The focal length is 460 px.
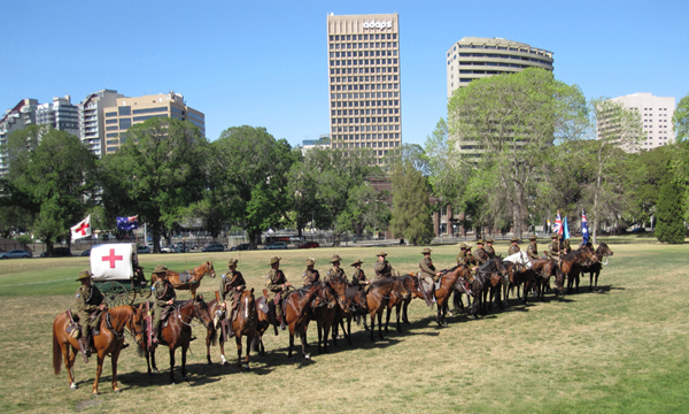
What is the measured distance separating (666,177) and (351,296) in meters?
51.3

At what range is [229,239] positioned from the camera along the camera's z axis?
79.4 m

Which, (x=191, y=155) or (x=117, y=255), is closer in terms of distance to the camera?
(x=117, y=255)

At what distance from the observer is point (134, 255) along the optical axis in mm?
19844

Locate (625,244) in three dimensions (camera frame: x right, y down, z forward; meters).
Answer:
(31.30, 4.16, 51.31)

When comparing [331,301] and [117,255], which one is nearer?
[331,301]

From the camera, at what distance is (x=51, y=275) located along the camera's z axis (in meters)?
33.7

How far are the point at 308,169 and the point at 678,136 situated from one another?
43431mm

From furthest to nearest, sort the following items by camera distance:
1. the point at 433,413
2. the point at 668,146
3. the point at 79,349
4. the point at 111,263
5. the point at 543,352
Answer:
the point at 668,146, the point at 111,263, the point at 543,352, the point at 79,349, the point at 433,413

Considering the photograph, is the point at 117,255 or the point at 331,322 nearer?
the point at 331,322

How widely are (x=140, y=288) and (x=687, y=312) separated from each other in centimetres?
2068

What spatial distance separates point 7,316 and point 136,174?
39.9 meters

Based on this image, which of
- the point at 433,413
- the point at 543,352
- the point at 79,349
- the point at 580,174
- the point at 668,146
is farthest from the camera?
the point at 580,174

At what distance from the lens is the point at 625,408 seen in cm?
774

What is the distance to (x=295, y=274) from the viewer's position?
30.1 metres

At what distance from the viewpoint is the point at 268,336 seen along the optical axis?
1491 centimetres

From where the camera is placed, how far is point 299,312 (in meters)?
11.6

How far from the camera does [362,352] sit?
12180 millimetres

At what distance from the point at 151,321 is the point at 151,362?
2.02 m

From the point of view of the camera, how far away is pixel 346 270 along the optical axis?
1205 inches

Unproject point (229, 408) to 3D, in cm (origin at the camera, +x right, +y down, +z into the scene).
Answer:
(-212, 370, 845)

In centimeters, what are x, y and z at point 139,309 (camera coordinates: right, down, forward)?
(-454, 227, 1019)

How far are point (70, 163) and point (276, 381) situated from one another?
175 feet
